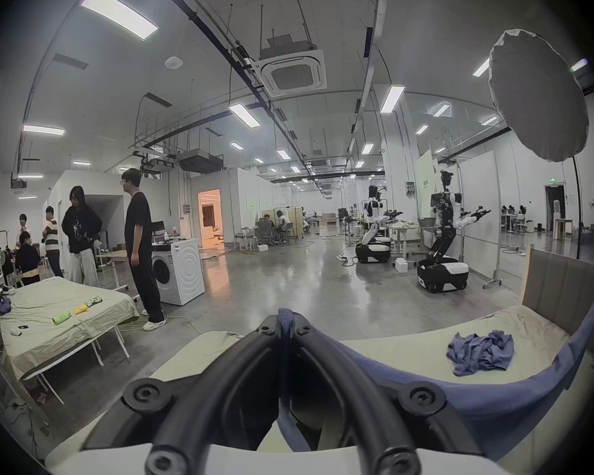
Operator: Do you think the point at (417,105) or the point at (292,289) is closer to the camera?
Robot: point at (292,289)
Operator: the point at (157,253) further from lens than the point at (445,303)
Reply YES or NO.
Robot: YES.
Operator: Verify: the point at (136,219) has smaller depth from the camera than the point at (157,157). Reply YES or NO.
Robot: YES.
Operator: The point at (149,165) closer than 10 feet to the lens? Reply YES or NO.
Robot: NO.
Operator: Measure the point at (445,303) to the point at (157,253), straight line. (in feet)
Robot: 11.7
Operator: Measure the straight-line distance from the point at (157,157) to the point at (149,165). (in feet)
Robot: 1.6
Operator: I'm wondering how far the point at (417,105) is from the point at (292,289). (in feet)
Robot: 24.9
